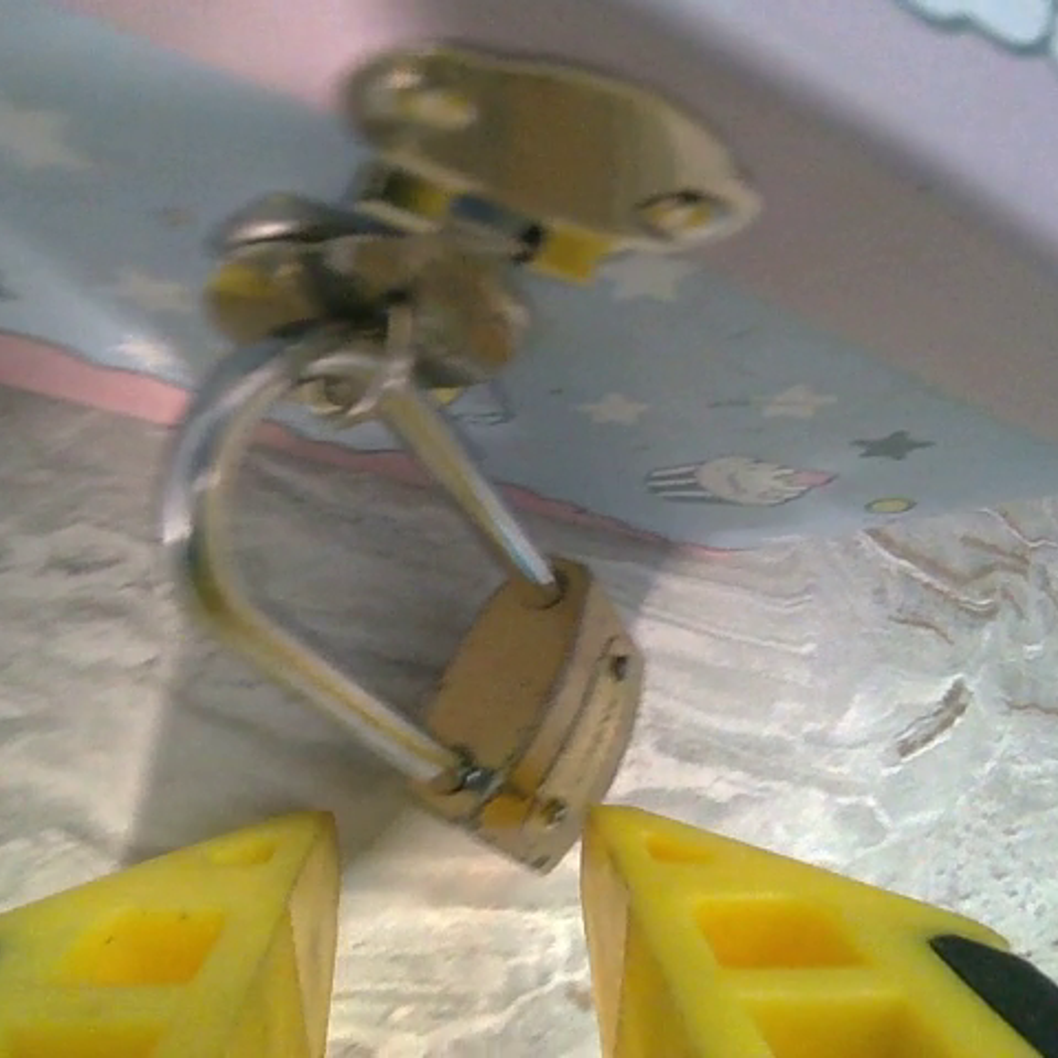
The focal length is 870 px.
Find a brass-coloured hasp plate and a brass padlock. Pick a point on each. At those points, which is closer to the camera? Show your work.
Brass-coloured hasp plate: at (567, 159), depth ≈ 4.3 cm
Brass padlock: at (516, 750), depth ≈ 8.2 cm
Compare the depths: 4.3 < 8.2
Answer: brass-coloured hasp plate
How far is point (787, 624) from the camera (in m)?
0.137
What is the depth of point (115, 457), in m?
0.092
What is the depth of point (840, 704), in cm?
14.0
